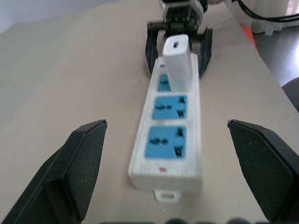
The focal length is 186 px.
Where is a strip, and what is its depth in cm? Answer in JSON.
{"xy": [170, 139], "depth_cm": 15.7}
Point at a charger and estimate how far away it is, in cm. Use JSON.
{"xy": [177, 68], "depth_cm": 17.6}
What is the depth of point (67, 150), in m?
0.069
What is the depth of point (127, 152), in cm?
20.1
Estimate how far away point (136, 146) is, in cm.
16.1
